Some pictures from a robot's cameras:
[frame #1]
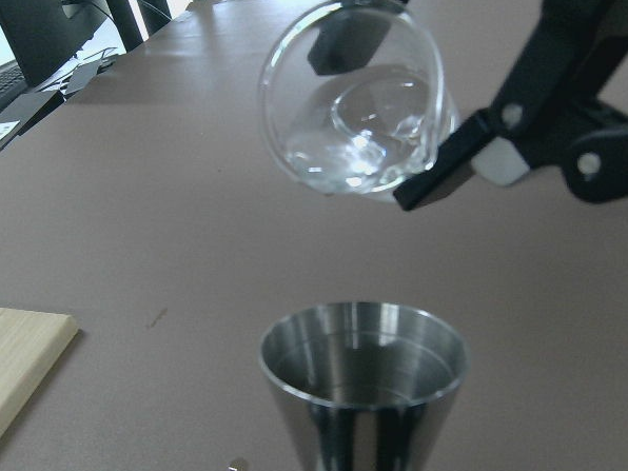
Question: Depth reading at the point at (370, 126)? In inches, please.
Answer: 5.4 inches.

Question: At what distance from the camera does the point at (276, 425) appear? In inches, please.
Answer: 12.0 inches.

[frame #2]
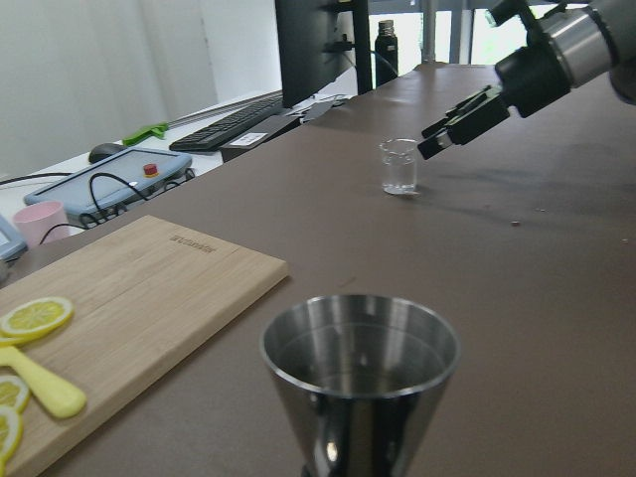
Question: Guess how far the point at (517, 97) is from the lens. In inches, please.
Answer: 19.9 inches.

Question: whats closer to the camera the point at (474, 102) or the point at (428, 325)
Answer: The point at (428, 325).

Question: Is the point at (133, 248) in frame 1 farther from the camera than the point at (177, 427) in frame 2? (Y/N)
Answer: Y.

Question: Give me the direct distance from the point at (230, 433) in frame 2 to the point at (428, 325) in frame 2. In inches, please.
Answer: 9.3 inches.

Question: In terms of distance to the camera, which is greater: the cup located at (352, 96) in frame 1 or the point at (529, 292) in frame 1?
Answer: The point at (529, 292) in frame 1.

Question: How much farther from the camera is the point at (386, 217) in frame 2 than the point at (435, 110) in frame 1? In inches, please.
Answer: 16.9 inches.

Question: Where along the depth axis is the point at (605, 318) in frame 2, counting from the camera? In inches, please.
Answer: 14.5 inches.

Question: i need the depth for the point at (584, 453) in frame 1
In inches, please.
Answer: 10.5 inches.

